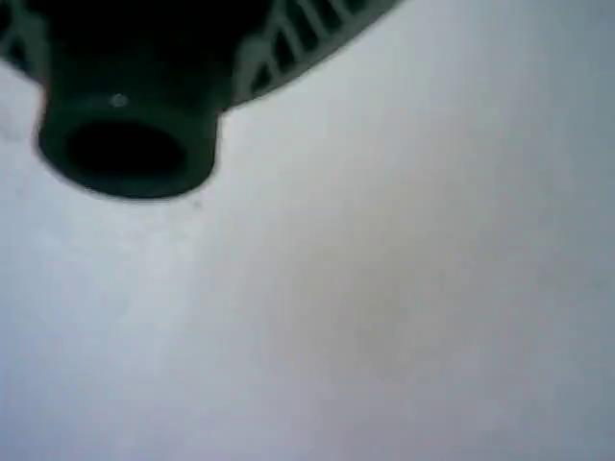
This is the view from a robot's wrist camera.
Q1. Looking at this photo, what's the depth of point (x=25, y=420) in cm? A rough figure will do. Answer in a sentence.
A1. Point (x=25, y=420) appears at a camera distance of 24 cm.

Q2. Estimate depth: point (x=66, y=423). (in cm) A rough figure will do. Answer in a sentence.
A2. Looking through the camera, point (x=66, y=423) is about 24 cm away.

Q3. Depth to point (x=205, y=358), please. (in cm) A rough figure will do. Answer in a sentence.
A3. The distance from the camera to point (x=205, y=358) is 25 cm.

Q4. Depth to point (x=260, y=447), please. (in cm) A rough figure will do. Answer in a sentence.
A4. Point (x=260, y=447) sits 25 cm from the camera.

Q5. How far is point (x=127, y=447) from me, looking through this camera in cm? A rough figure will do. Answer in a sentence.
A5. The distance between the lens and point (x=127, y=447) is 24 cm.

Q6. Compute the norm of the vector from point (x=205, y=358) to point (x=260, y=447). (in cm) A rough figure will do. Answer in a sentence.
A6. Measured point to point, point (x=205, y=358) and point (x=260, y=447) are 6 cm apart.

